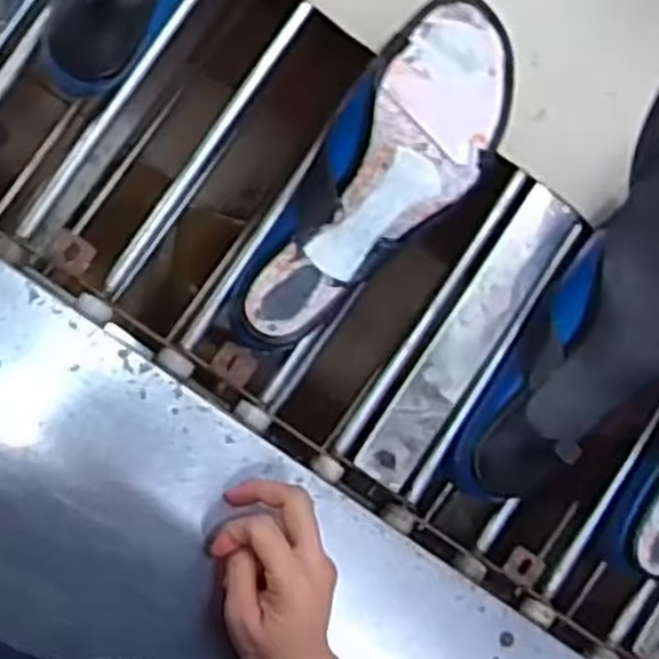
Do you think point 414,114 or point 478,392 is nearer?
point 414,114

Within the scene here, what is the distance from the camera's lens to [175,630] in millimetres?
538

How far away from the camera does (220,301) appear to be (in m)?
0.601

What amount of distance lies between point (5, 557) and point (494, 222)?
16.37 inches

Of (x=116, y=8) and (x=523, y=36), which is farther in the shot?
(x=523, y=36)

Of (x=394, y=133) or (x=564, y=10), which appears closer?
(x=394, y=133)

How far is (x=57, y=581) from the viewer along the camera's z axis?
52.3cm

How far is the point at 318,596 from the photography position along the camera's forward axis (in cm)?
52.4

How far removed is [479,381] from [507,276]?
8.0 cm

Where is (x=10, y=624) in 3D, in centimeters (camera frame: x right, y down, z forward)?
(-20.2, 18.8, 51.5)

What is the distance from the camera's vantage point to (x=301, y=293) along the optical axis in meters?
0.572

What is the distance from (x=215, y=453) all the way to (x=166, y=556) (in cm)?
7.4

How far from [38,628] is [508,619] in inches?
12.80

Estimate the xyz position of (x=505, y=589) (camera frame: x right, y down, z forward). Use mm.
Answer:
(128, 196, 654)

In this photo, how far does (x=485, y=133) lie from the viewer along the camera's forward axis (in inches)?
22.45

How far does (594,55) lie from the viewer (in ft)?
2.239

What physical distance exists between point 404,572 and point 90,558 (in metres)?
0.213

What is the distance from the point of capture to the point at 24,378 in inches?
20.42

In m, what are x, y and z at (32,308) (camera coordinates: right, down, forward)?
(-0.186, -0.013, 0.520)

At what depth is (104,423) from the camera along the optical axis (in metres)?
0.534

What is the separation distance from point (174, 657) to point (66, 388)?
0.187 m
